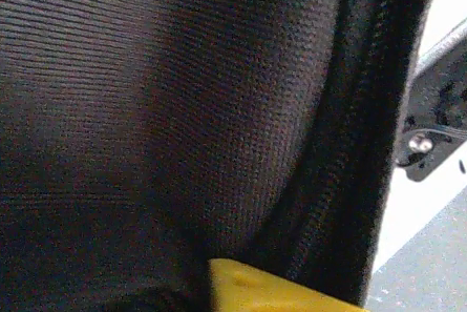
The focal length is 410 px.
1. Report the distance the black fabric at (105, 87) lies ahead of the fingertips along the gripper's heading. Answer in millimetres. Return JSON.
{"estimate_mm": 32}
2. What two moves in the plane at right angles to the fingers would put the TCP in line with the black fabric at (105, 87) (millimetres)? Return JSON. Use signs: + is right and down.
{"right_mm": -21, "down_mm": -34}
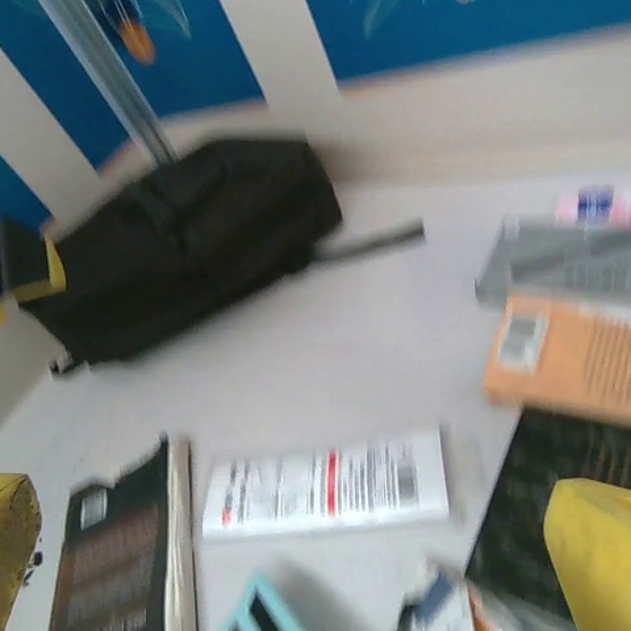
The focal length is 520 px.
3. Report the distance the grey pencil case at (583, 257) lies ahead of the fingertips along the gripper's heading. Answer in millimetres. Return JSON.
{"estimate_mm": 353}
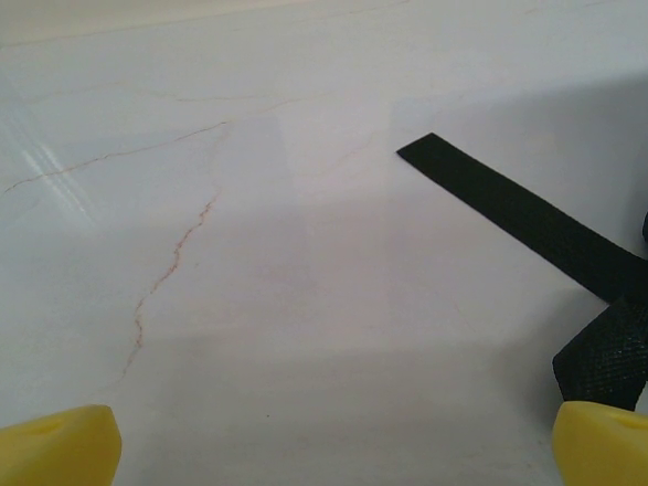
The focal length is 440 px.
4. Report the distance the black strap at (526, 215) lies ahead of the fingertips along the gripper's heading. Answer in millimetres. Return JSON.
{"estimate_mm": 117}
